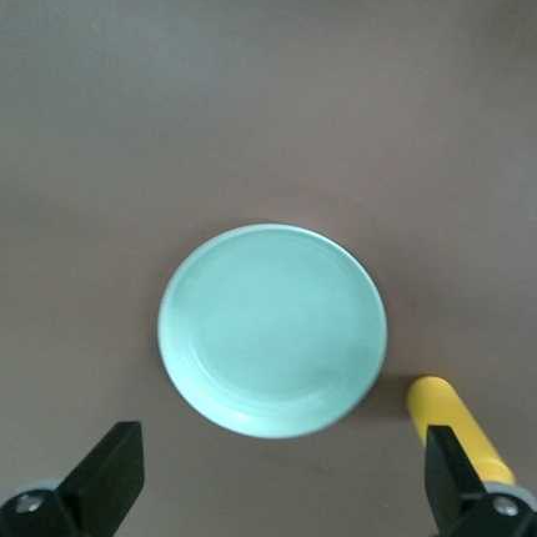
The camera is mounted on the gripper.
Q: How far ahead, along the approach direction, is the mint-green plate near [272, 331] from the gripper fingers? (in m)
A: The mint-green plate: 0.285 meters.
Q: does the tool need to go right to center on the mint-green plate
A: nope
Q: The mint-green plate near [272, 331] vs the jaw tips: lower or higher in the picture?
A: In the picture, the mint-green plate near [272, 331] appears higher than the jaw tips.
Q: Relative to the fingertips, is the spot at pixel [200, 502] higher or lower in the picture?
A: In the picture, the spot at pixel [200, 502] appears lower than the fingertips.
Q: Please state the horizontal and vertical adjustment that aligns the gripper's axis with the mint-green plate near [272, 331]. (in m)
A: The gripper should go 0.032 meters to the left and 0.041 meters down.
